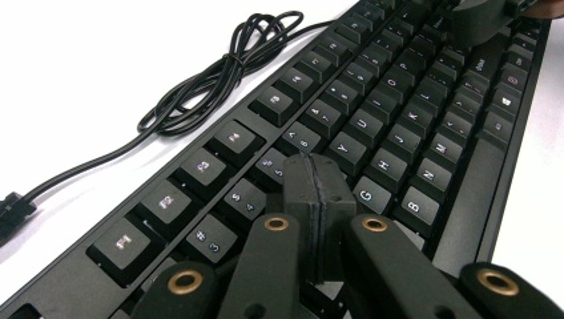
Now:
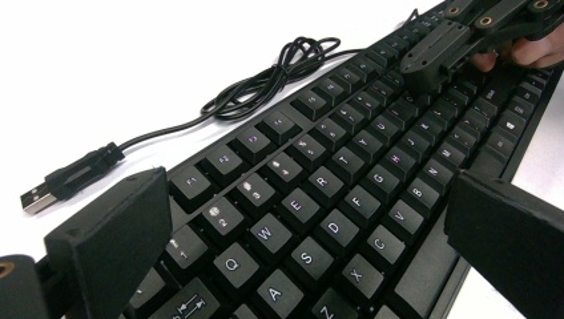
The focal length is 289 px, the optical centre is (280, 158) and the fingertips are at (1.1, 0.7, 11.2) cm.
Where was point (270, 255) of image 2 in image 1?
out of view
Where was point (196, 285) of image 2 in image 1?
out of view
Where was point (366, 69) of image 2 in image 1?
[337, 50]
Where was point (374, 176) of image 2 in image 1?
[360, 193]
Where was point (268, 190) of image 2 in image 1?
[228, 236]
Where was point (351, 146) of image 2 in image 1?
[329, 155]
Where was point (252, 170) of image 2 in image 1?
[204, 211]
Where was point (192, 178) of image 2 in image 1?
[124, 237]
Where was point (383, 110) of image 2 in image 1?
[363, 102]
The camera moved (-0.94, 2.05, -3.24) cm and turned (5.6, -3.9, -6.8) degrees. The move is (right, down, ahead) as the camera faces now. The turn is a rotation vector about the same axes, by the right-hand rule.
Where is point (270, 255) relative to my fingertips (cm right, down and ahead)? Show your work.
Same point in image 1: out of view, so can't triangulate
Depth: about 11.4 cm
Right of the camera = (x - centre x) * depth / focal length = (270 - 280) * 11.4 / 289 = -0.4 cm
Down from the camera = (y - centre y) * depth / focal length = (255 - 158) * 11.4 / 289 = 3.8 cm
Offset = (right, down, depth) - fingertips = (-0.4, 3.8, 11.4) - (1.1, 0.7, 11.2) = (-1.5, 3.1, 0.2) cm
Would the fingertips close on that exact spot? no
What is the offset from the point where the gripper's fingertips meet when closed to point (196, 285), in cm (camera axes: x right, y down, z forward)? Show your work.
Same point in image 1: out of view, so can't triangulate
Depth: about 10.3 cm
Right of the camera = (x - centre x) * depth / focal length = (196 - 280) * 10.3 / 289 = -3.0 cm
Down from the camera = (y - centre y) * depth / focal length = (285 - 158) * 10.3 / 289 = 4.5 cm
Offset = (right, down, depth) - fingertips = (-3.0, 4.5, 10.3) - (1.1, 0.7, 11.2) = (-4.1, 3.8, -0.9) cm
Would the fingertips close on that exact spot? no
